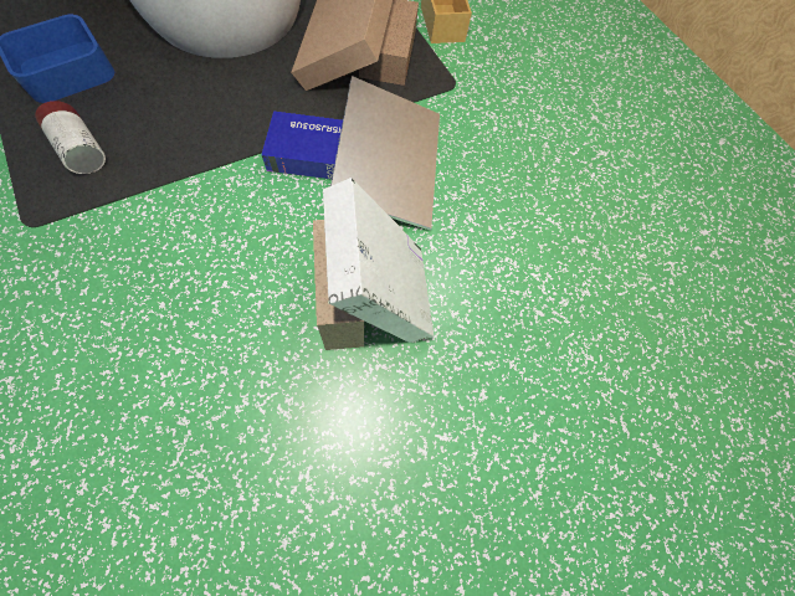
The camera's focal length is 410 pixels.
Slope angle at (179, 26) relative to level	81 deg
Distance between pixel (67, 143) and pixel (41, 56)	16.4 centimetres
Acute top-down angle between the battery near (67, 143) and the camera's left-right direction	52 deg
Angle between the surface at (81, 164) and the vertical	0 deg
